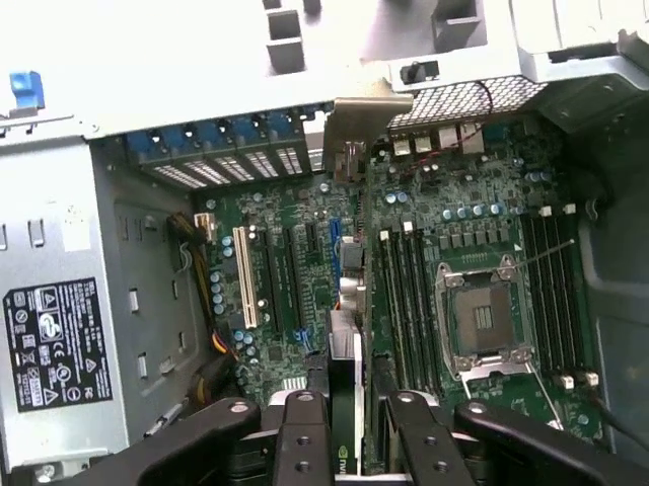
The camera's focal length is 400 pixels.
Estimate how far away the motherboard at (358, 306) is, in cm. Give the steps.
Physical span ≈ 31.6 cm
Opposite edges: (219, 326), (582, 275)
Apparent span = √((582 - 219)² + (326 - 275)²) = 367 px
Distance from the camera = focal length × physical span / apparent span = 400 × 31.6 / 367 = 34.4 cm
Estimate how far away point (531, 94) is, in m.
0.276
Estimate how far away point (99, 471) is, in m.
0.074
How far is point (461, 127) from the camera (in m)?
0.316
